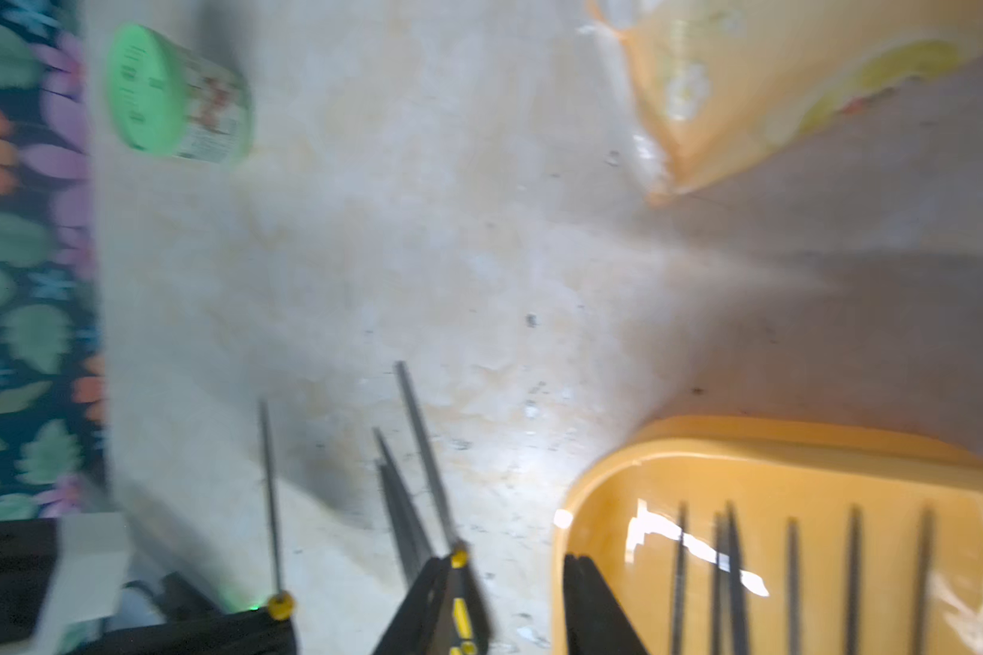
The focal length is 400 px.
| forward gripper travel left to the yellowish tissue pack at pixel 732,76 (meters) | 0.087 |
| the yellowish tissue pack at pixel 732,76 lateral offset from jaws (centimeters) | right 7.3 |
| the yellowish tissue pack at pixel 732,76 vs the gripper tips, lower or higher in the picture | higher |
